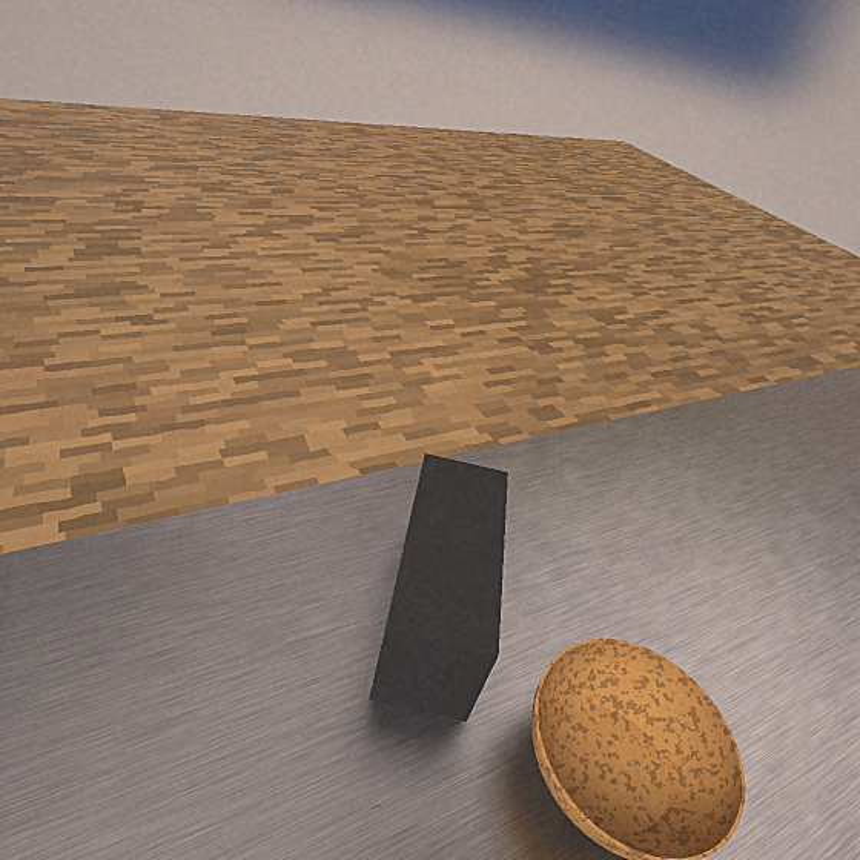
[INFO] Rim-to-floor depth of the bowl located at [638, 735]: 3.6 cm
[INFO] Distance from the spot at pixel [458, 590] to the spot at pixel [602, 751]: 11.8 cm
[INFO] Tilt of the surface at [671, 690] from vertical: 20°
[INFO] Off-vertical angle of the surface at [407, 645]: 0°
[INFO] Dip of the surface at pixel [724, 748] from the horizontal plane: 79°
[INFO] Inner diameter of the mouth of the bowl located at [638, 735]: 9.9 cm
